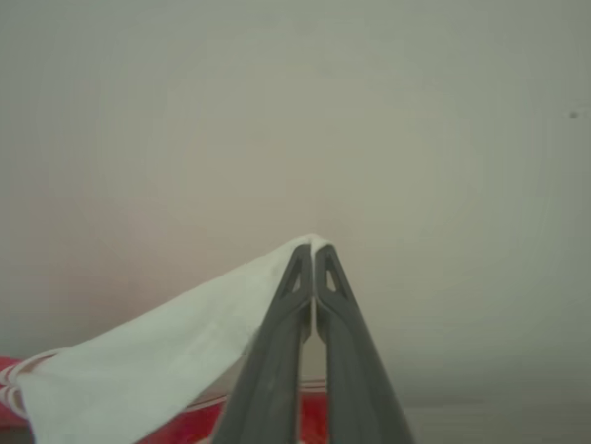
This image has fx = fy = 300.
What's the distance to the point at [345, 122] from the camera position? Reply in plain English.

From the lens, the point at [345, 122] is about 23.7 cm away.

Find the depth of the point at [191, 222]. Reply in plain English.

The camera is separated from the point at [191, 222] by 28.2 cm.

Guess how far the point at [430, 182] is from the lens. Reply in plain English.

The distance between the lens and the point at [430, 182] is 24.1 cm.

